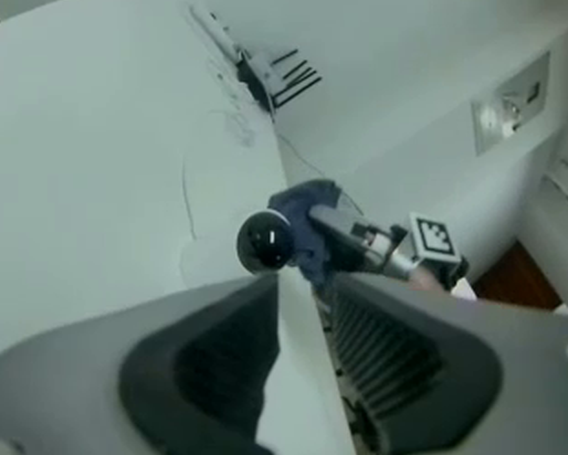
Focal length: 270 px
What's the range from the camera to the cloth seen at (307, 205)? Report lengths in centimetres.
34.5cm.

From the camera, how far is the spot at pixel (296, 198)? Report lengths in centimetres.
34.5cm.

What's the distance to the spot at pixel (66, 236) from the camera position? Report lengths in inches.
7.4in.

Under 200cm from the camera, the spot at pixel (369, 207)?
Yep.

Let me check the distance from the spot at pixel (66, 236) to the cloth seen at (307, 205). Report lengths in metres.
0.255m.

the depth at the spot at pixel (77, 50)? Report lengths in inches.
9.2in.

